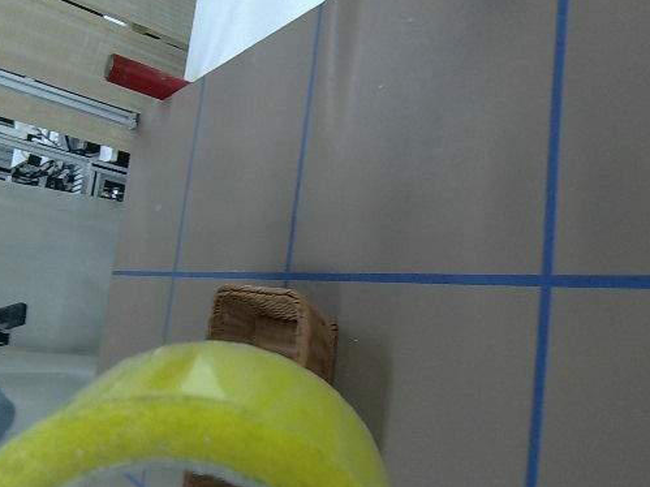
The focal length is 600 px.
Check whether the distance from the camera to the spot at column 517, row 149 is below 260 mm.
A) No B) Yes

A) No

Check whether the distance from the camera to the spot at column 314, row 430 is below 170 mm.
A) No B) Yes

B) Yes

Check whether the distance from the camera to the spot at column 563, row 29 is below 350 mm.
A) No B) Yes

A) No

